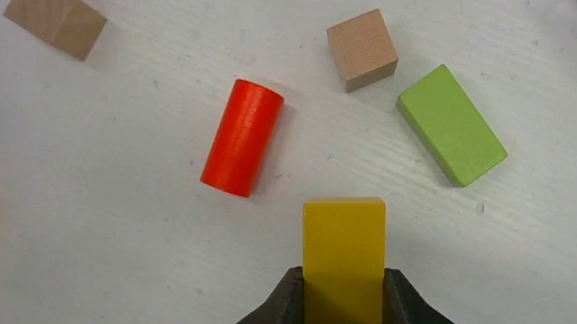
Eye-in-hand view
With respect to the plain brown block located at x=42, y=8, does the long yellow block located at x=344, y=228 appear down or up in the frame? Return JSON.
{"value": "down"}
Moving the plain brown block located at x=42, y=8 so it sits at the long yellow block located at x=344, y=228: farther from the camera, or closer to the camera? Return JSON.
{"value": "closer"}
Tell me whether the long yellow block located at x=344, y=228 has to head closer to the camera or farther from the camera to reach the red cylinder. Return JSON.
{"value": "farther"}
